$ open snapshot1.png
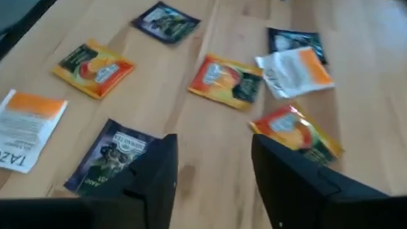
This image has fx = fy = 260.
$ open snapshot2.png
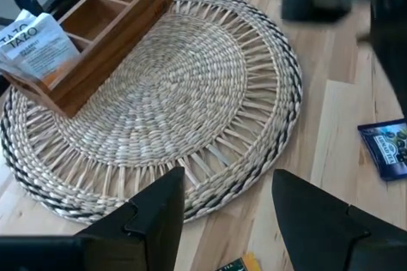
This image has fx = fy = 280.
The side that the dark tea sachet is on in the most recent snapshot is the right.
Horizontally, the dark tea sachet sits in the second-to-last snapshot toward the left.
